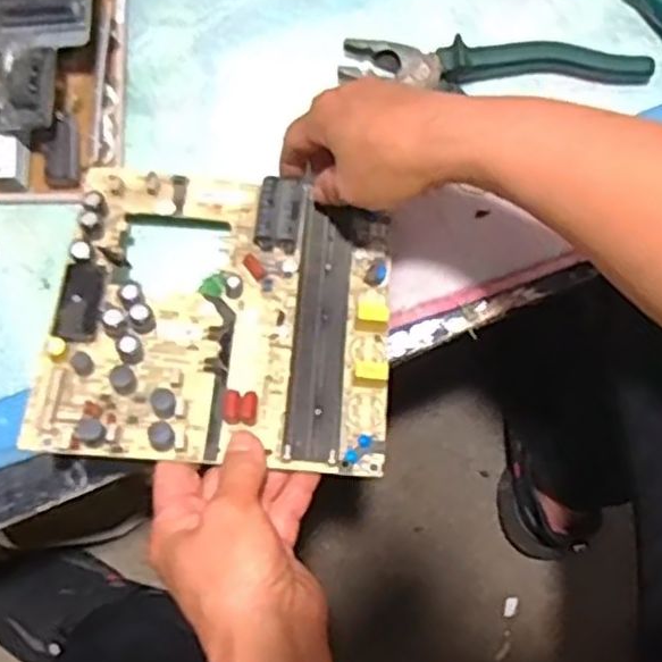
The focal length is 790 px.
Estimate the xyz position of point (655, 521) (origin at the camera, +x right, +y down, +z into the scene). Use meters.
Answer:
(0.169, 0.099, 0.405)

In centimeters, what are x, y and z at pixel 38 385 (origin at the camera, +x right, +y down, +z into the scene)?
(-15.5, 2.9, 42.9)

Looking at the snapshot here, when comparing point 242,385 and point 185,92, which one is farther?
point 185,92

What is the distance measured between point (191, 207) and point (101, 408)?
0.138 m

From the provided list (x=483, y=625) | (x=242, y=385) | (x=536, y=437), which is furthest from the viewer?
(x=483, y=625)

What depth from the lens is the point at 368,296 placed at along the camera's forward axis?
0.472 meters

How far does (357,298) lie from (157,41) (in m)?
0.220

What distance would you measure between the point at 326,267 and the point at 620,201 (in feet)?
0.645

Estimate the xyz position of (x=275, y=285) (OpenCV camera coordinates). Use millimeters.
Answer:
(-32, -27, 466)

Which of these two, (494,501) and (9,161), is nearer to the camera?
(9,161)

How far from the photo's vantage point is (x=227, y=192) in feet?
1.622

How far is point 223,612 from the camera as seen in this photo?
343 millimetres

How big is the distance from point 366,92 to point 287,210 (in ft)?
0.337

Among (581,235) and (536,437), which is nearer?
(581,235)

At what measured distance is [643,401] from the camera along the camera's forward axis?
40.6 cm

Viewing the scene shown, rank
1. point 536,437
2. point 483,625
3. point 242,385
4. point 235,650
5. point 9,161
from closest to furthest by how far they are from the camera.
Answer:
point 235,650, point 242,385, point 9,161, point 536,437, point 483,625

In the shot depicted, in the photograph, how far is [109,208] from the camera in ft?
1.569

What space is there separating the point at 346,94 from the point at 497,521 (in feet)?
1.603

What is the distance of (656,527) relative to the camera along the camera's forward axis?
15.92 inches

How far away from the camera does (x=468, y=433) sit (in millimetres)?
759

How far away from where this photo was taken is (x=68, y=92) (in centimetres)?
50.8

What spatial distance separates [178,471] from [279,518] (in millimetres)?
59

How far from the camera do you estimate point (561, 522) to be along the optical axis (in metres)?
0.659
